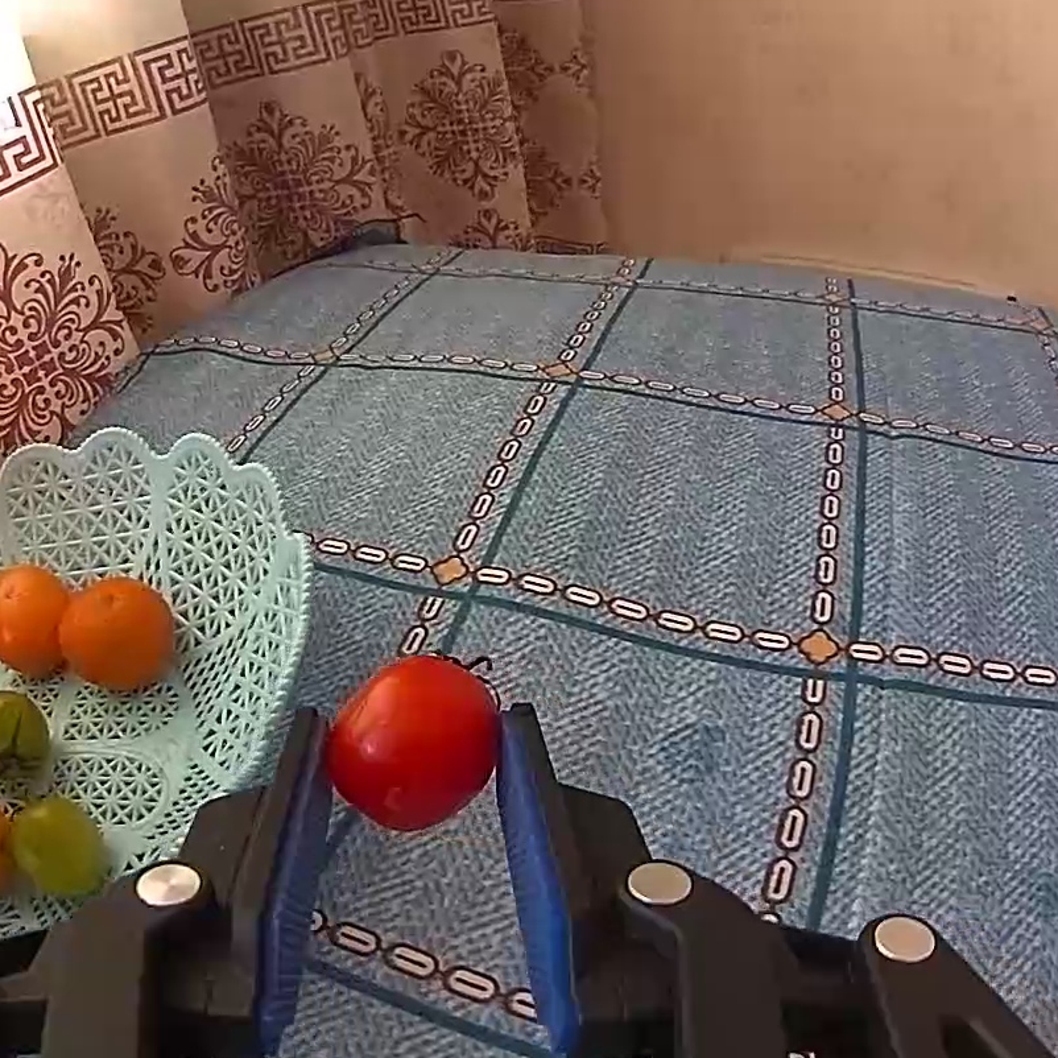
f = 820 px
- To start with the leftmost of the two items in the image, which should the arm pick up, the green fruit located at (58, 840) or the red tomato located at (409, 751)?
= the green fruit
- On a centred gripper, which side is a bumper pad against the pale blue lattice basket located at (190, 519) least needed, left or right?
= right
- Suppose the red tomato located at (409, 751) were placed in the green fruit located at (58, 840)'s spot. Would it appear larger in the camera image than it does now?
= no
- Suppose the green fruit located at (58, 840) and a cup placed at the exact middle of the image trade positions. Which way does the cup travel, left or right?
= left
